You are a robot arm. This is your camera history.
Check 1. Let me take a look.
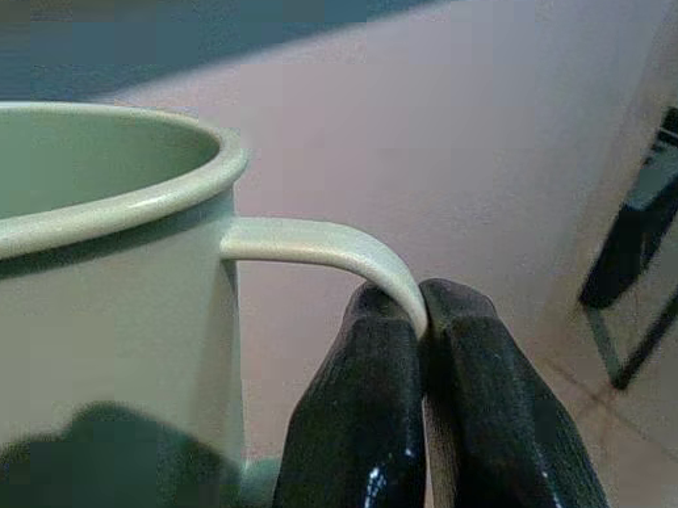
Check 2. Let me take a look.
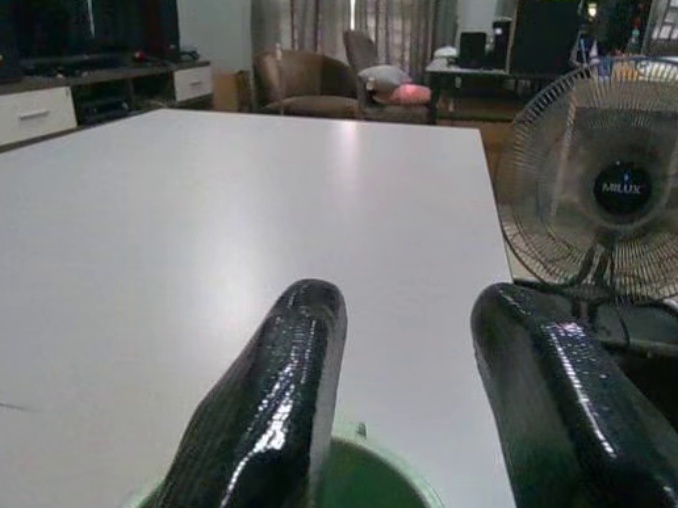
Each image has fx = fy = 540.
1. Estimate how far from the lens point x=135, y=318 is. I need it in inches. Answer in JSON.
{"estimate_in": 15.3}
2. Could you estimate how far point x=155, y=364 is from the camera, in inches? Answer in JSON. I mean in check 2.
{"estimate_in": 13.2}
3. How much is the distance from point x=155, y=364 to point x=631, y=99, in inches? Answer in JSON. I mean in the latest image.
{"estimate_in": 35.4}
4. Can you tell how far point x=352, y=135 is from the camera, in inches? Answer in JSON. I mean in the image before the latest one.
{"estimate_in": 11.6}
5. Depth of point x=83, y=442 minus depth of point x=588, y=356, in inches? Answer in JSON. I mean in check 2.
{"estimate_in": 8.1}
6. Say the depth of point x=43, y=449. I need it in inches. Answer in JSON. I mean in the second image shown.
{"estimate_in": 10.7}
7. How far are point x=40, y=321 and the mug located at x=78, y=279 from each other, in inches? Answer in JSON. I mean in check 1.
{"estimate_in": 0.3}
